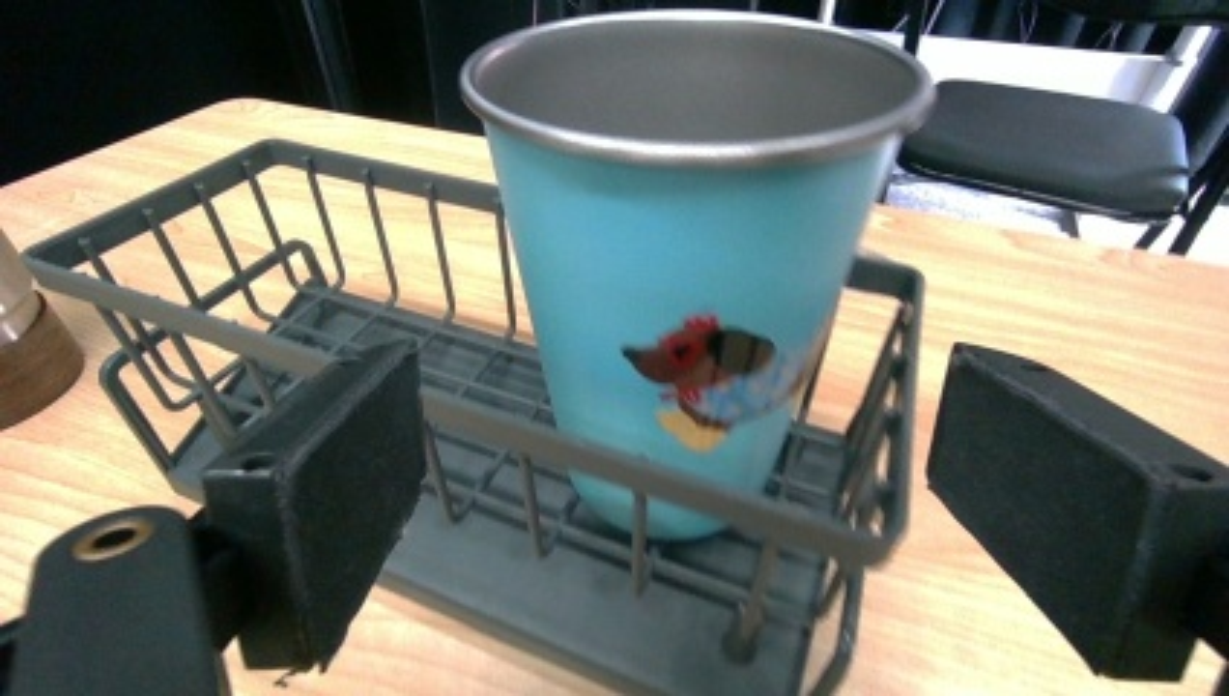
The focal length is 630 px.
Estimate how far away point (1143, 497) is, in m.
0.059
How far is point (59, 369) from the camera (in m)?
0.273
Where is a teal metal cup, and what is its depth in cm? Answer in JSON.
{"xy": [624, 184], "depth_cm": 9.4}
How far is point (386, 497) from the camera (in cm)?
7.9
